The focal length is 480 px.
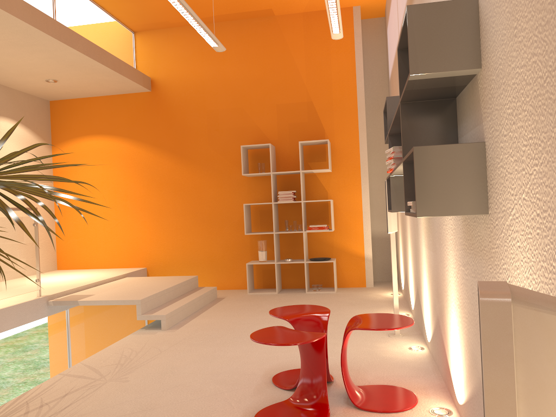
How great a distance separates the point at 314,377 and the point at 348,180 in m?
4.22

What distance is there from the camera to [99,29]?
20.3 feet

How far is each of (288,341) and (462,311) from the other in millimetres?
854

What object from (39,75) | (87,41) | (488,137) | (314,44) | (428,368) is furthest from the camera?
(314,44)

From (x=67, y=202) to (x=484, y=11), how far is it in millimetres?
2093

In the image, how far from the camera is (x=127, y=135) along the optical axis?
7.18 metres

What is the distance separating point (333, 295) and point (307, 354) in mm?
3450

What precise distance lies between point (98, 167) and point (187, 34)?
2.37 m

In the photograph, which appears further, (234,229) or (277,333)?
(234,229)

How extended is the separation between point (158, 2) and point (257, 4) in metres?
1.27

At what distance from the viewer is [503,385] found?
478mm

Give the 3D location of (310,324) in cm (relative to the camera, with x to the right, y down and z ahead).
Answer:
(20, 72, 298)

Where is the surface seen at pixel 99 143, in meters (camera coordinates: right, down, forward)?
(-2.69, -0.99, 7.25)

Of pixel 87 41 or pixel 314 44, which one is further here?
pixel 314 44

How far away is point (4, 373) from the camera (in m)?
4.31

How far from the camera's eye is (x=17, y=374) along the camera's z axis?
448cm

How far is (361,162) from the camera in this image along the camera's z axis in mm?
6586

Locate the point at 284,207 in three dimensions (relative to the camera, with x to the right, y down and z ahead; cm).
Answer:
(9, -2, 677)

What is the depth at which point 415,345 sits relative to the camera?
12.4ft

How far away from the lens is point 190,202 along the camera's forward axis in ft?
23.0

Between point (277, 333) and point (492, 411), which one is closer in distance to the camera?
point (492, 411)

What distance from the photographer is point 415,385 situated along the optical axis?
2.93 metres

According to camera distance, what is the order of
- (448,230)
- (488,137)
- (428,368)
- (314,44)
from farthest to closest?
(314,44), (428,368), (448,230), (488,137)
